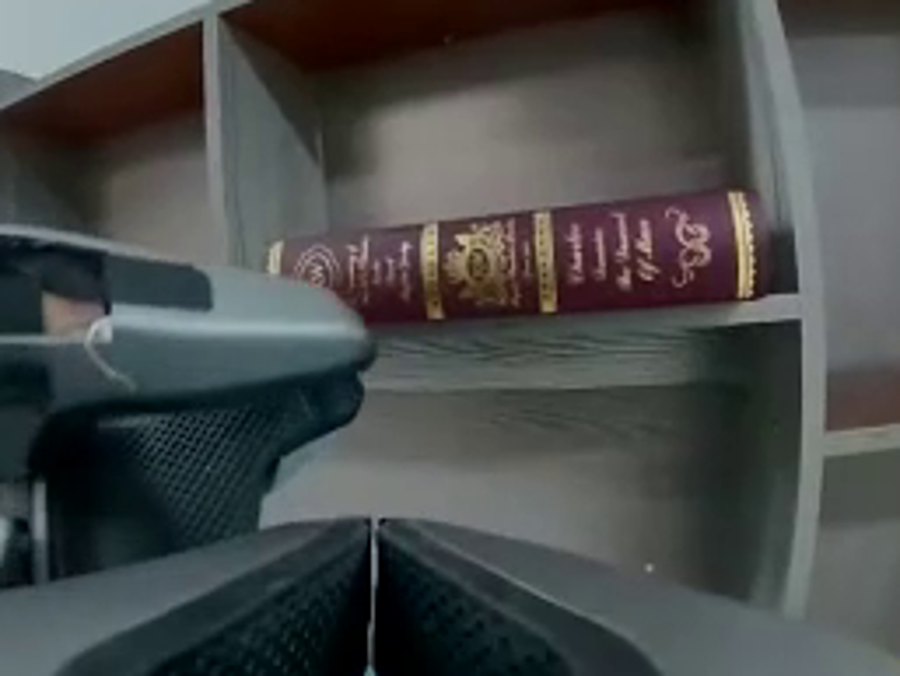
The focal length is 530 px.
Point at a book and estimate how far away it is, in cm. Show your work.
Position in the image: (520, 253)
Endpoints: (525, 212), (534, 317)
Size in pixels = sqrt((534 - 525)**2 + (317 - 212)**2) = 105 px
True size ~ 4.3 cm
Distance from the camera = focal length * true size / size in pixels = 530 * 4.3 / 105 = 21.7 cm
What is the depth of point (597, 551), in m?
0.355
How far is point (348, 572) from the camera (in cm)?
9.5
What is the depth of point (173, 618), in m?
0.064
